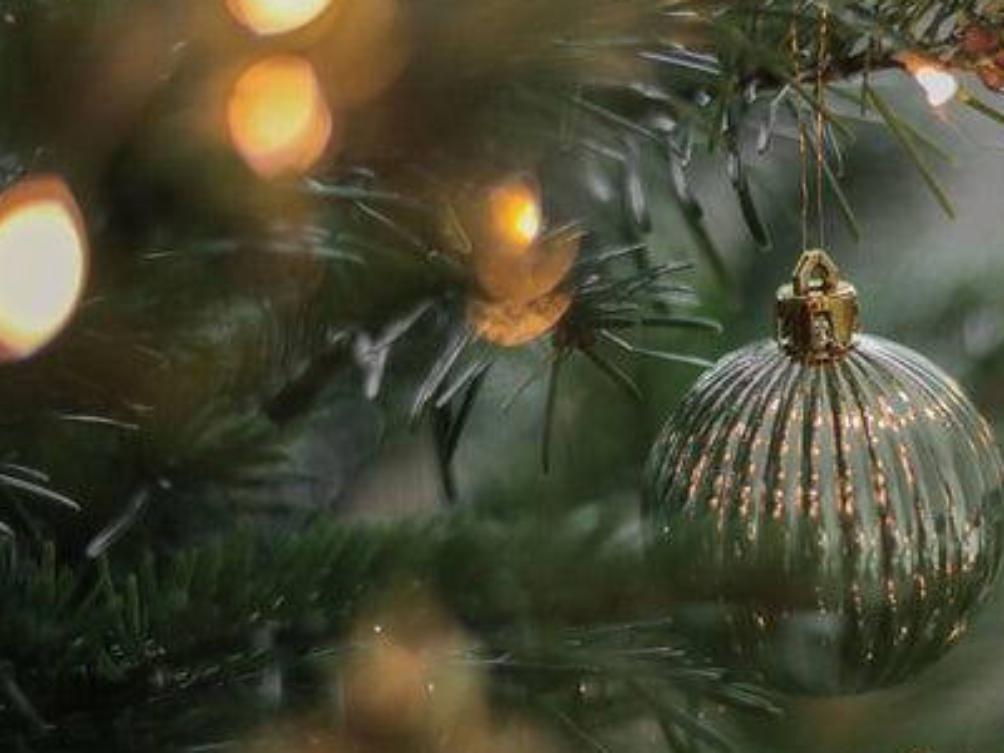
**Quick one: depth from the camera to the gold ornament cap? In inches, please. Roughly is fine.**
around 13 inches

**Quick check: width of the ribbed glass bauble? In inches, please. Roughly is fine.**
around 2 inches

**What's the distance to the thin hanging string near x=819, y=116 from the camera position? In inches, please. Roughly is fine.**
around 12 inches

